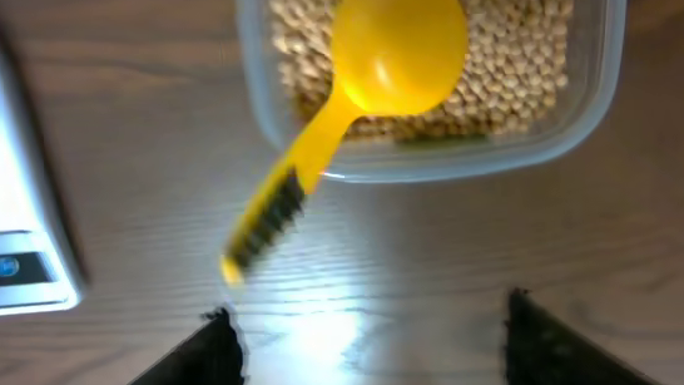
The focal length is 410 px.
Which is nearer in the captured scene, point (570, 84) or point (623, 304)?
point (570, 84)

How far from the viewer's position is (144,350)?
302 millimetres

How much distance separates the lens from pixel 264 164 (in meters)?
0.262

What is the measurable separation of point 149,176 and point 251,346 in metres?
0.140

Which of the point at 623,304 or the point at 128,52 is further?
the point at 623,304

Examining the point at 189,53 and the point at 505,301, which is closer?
the point at 189,53

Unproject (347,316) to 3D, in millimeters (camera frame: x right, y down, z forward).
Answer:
(4, 89, 291)

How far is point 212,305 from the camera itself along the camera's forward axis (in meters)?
0.291

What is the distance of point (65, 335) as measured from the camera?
30.0cm

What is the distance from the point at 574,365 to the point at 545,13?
0.174 meters

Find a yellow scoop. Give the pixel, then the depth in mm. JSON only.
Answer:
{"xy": [396, 42], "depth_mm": 162}

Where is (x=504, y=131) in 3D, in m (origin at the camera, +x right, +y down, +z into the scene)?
(0.082, -0.031, 0.201)

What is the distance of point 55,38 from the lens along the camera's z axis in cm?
24.4

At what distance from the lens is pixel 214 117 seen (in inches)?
10.00

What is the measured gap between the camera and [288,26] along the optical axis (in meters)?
0.182

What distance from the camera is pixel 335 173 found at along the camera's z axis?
188 mm

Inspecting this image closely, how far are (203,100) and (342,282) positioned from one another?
149 millimetres

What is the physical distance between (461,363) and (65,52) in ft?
1.095
